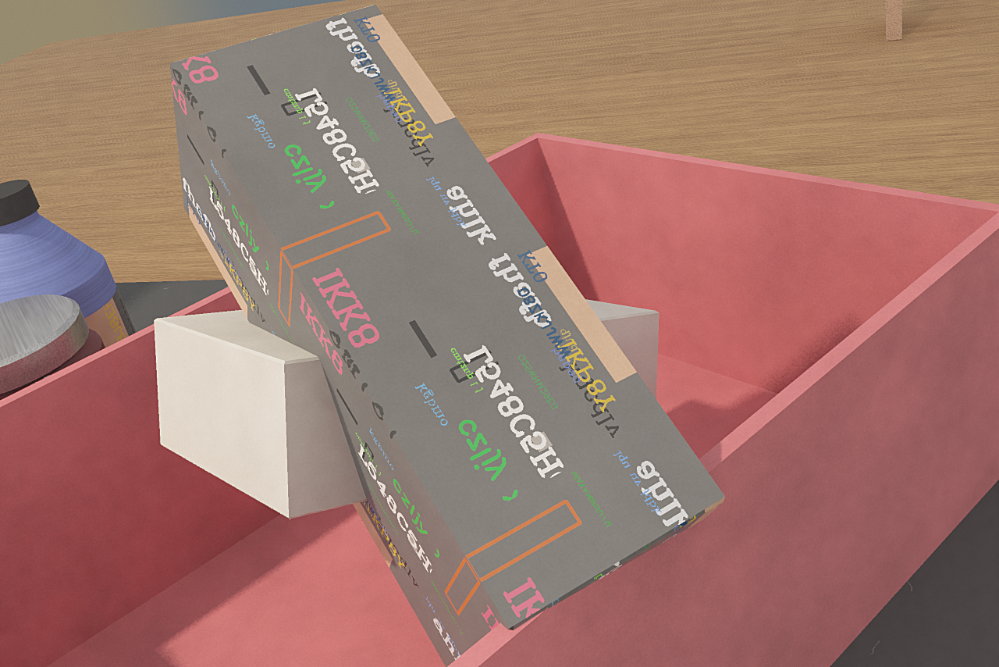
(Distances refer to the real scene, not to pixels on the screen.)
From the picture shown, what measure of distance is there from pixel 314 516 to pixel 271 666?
3.69 inches

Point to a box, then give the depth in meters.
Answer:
(428,326), 0.281 meters

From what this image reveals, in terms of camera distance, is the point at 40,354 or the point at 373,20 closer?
the point at 373,20

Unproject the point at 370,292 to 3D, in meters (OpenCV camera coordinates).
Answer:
(-0.035, -0.011, 0.282)

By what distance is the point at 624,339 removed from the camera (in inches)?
14.72

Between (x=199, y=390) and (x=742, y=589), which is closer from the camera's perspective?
(x=742, y=589)

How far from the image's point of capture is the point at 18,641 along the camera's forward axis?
1.415 feet

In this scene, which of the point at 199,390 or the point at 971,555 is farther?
the point at 971,555

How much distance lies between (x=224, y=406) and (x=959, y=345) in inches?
10.14

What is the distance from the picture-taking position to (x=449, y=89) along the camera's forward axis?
346.8cm

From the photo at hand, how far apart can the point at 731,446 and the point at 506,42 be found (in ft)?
12.361

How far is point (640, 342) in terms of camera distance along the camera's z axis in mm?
380

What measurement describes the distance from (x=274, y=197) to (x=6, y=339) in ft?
0.685

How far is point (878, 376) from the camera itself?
0.336 meters

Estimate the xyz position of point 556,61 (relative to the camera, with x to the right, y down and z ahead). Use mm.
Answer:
(195, -926, 3511)

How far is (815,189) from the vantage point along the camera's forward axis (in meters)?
0.437

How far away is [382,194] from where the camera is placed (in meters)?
0.299

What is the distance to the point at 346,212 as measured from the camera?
29.4 cm
